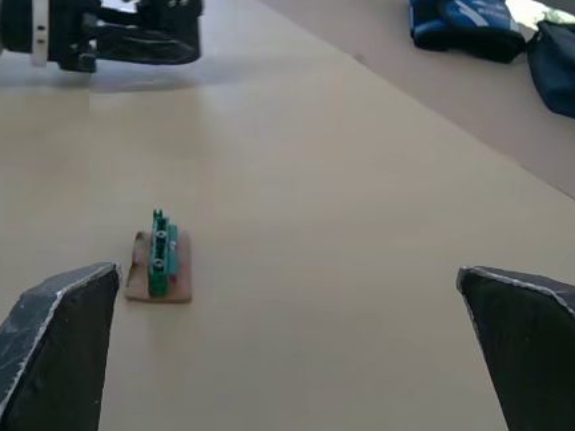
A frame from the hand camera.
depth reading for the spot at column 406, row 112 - 46 cm
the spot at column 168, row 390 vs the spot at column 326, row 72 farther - the spot at column 326, row 72
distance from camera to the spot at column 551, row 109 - 53 cm
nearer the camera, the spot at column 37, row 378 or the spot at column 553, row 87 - the spot at column 37, row 378
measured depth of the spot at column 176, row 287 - 24 cm
